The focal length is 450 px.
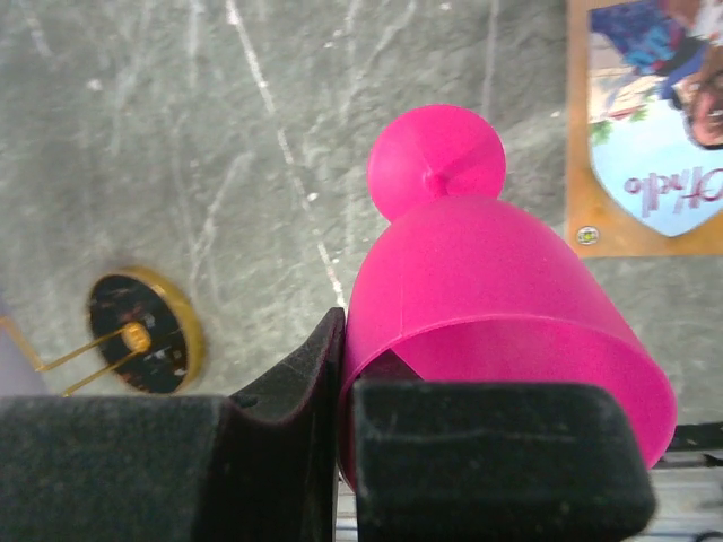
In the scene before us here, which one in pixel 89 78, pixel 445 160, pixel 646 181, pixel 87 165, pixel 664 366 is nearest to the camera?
pixel 445 160

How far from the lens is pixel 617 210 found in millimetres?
301

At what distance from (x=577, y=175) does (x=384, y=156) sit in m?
0.16

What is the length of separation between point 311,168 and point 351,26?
0.377 ft

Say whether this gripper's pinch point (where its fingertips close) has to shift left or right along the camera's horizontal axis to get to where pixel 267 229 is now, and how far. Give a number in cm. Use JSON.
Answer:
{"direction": "left", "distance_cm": 9.3}

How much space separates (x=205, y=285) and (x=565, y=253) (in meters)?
0.41

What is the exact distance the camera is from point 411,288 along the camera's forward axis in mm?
103

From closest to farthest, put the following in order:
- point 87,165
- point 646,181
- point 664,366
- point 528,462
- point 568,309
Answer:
point 528,462
point 568,309
point 646,181
point 664,366
point 87,165

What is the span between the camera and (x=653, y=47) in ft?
0.88

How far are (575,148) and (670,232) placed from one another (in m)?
0.08

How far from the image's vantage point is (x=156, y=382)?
0.50m

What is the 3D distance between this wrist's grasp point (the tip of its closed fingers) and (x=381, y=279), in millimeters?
36

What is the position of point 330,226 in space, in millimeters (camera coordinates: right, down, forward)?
(-35, -36, 391)

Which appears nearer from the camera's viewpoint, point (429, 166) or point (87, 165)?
point (429, 166)

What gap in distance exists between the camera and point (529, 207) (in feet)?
1.08

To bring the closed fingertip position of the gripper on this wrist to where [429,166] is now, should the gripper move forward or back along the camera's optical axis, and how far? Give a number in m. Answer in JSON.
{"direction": "forward", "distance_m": 0.070}

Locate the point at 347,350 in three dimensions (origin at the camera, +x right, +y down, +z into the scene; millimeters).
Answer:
(-6, 20, 109)

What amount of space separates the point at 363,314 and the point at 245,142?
13.06 inches

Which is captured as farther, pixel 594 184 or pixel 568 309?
pixel 594 184

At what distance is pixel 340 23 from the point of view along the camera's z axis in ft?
1.11

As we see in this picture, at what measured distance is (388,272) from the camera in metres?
0.12

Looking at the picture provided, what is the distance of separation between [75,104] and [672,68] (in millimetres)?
527

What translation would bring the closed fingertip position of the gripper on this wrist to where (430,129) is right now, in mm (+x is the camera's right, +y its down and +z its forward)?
(33, -86, 71)

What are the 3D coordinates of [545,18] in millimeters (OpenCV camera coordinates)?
(116, -165, 291)

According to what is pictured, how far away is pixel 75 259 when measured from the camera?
0.52 m

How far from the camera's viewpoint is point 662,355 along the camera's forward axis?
324 millimetres
